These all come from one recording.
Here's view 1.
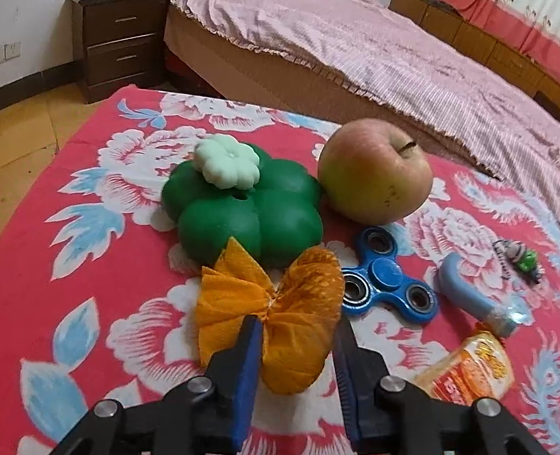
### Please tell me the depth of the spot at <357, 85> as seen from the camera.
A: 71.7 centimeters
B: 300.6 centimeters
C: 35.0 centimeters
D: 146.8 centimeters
A: 71.7 centimeters

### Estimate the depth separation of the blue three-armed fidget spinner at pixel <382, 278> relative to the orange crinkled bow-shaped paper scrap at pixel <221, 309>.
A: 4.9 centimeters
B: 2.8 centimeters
A: 4.9 centimeters

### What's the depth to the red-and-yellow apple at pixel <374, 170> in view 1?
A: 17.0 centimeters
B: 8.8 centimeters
A: 17.0 centimeters

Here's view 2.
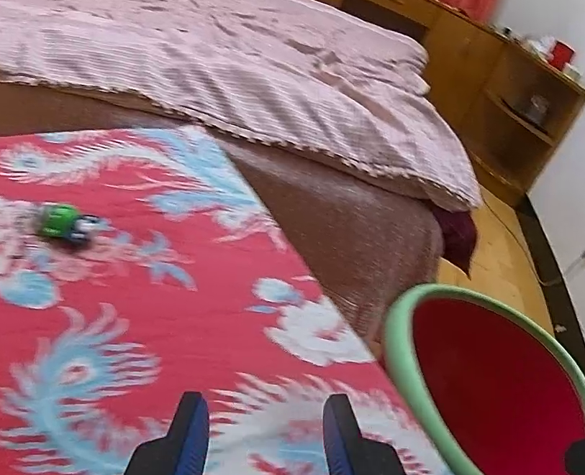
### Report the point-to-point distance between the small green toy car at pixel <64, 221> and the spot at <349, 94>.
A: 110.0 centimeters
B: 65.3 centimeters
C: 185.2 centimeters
B: 65.3 centimeters

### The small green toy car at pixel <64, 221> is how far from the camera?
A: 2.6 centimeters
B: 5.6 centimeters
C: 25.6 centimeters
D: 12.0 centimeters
C: 25.6 centimeters

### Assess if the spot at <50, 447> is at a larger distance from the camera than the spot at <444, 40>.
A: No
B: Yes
A: No

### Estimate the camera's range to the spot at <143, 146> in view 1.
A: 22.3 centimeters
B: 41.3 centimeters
A: 22.3 centimeters

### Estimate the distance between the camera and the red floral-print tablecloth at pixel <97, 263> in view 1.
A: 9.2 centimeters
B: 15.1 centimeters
B: 15.1 centimeters

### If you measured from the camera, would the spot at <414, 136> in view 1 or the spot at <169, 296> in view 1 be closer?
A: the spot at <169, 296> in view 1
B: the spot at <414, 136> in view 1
A: the spot at <169, 296> in view 1

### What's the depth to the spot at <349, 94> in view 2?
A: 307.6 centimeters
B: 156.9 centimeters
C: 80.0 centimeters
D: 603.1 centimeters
C: 80.0 centimeters

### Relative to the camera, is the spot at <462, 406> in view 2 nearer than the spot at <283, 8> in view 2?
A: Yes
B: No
A: Yes

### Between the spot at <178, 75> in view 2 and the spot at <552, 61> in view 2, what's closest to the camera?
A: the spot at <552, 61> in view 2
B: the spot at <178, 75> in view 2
B: the spot at <178, 75> in view 2

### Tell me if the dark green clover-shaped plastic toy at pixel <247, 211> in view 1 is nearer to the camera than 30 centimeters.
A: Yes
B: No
A: Yes

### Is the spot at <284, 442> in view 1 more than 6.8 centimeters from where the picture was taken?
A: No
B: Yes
B: Yes

